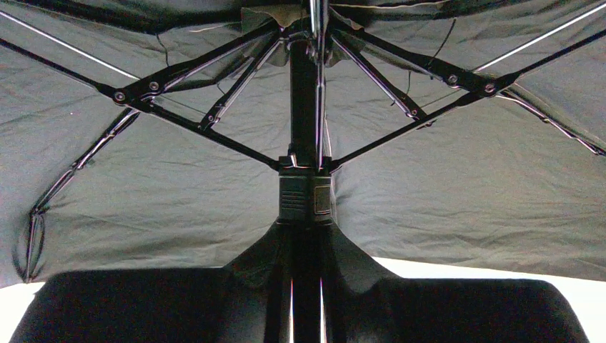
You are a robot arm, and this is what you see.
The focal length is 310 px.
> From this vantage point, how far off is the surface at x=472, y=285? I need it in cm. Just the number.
3.6
